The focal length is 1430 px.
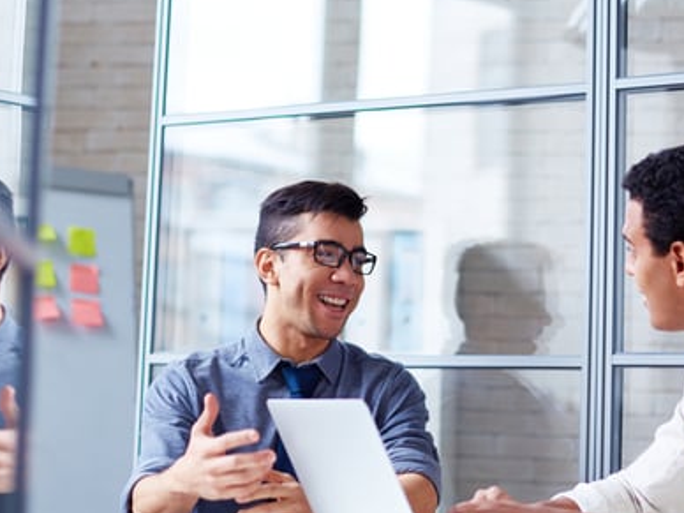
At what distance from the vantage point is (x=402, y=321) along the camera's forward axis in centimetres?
460

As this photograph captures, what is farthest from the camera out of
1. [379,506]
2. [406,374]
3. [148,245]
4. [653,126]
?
[653,126]

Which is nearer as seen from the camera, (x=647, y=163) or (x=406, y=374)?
(x=647, y=163)

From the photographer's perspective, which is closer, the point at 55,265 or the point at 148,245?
the point at 148,245

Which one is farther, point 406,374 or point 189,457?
point 406,374

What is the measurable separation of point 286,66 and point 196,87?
78 centimetres

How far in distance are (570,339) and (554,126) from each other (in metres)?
0.76

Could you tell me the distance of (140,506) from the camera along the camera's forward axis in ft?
7.35

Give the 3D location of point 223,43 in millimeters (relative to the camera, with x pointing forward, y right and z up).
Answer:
(3615, -301, 539)

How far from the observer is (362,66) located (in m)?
4.82

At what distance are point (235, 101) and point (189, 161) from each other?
11.7 inches

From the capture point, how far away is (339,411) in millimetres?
1849

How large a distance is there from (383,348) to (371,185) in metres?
0.55

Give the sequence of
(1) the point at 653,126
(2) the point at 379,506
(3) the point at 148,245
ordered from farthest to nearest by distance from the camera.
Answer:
(1) the point at 653,126
(3) the point at 148,245
(2) the point at 379,506

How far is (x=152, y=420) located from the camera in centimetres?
242

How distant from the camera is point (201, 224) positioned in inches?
186

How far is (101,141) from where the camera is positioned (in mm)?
5555

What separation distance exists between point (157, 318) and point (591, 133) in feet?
3.91

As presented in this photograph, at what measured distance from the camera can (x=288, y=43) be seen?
14.3ft

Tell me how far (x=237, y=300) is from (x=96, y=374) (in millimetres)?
539

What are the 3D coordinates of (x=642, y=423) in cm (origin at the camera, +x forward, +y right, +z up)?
(364, 76, -42)

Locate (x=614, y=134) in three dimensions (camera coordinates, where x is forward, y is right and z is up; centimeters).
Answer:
(280, 53, 24)

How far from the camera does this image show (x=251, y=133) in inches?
184
